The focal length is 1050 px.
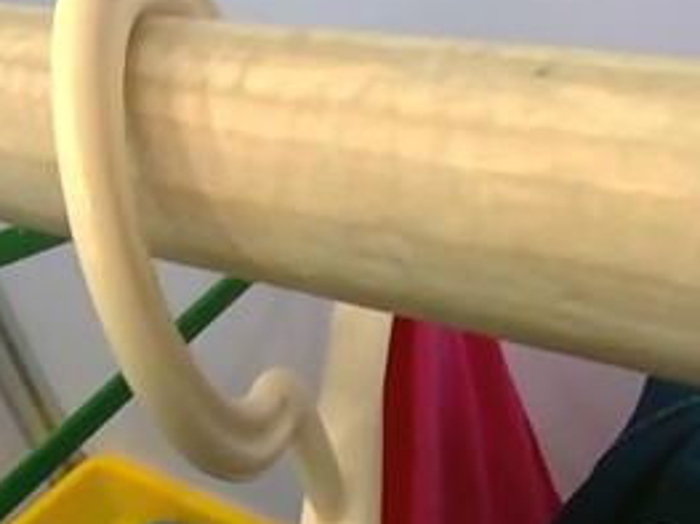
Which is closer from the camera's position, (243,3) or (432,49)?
(432,49)

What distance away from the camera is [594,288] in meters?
0.086

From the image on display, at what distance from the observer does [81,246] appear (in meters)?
0.100

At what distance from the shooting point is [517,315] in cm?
9.2

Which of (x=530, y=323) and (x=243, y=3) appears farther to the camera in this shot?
(x=243, y=3)

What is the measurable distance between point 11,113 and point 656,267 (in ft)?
0.250

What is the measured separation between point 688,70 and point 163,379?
5.6 centimetres

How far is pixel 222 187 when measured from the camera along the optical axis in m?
0.105

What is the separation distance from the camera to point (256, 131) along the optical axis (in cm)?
10.3

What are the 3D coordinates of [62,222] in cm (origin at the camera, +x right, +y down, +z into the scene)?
(-3.3, -0.4, 12.4)

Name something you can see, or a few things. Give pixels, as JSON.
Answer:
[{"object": "cream hanger", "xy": [118, 219]}]

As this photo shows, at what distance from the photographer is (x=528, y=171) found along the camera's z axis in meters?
0.088

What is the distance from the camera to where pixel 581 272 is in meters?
0.086

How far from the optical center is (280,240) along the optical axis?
10.4 centimetres

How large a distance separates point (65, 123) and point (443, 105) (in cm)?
3.6

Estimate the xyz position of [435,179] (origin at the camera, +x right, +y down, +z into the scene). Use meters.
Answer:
(0.007, -0.007, 0.092)
